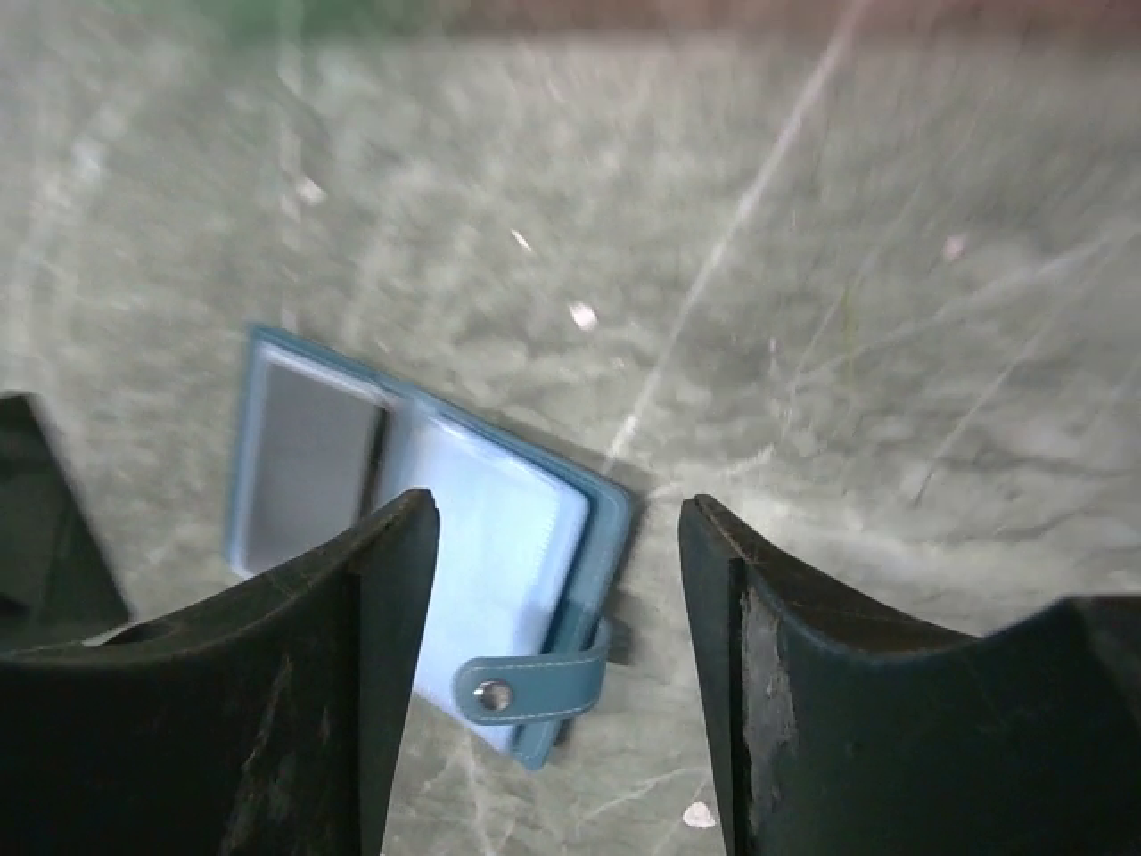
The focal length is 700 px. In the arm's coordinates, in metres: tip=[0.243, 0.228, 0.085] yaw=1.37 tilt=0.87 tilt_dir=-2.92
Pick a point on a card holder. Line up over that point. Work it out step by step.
Card holder: pixel (339, 436)
Where the gripper would land: (665, 460)
Offset right in the image ≈ -0.111 m
Offset up in the image ≈ 0.002 m
Image right, in the arm's axes = (cos(yaw), sin(yaw)) = (cos(1.37), sin(1.37)) = (0.199, 0.980)
Image up, in the arm's axes = (-sin(yaw), cos(yaw)) = (-0.980, 0.199)
Move = offset right × image right + offset up × image up = -0.111 × (0.199, 0.980) + 0.002 × (-0.980, 0.199) = (-0.024, -0.108) m
New position = tip + move = (0.243, 0.228) + (-0.024, -0.108) = (0.219, 0.120) m
Length of the move = √((-0.024)² + (-0.108)²) = 0.111 m
Lined up already (within 0.02 m)? 0.111 ≥ 0.02, so no
